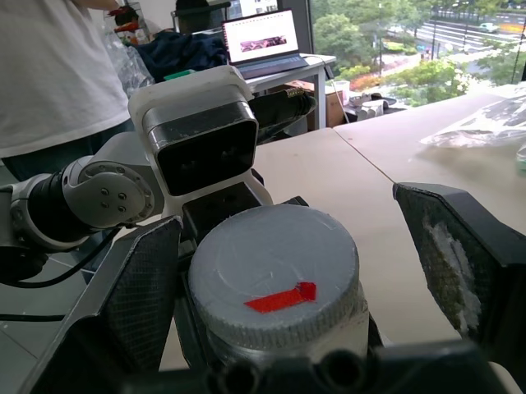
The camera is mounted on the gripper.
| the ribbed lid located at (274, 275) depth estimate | 8.3 centimetres |
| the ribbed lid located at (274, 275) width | 4.6 centimetres |
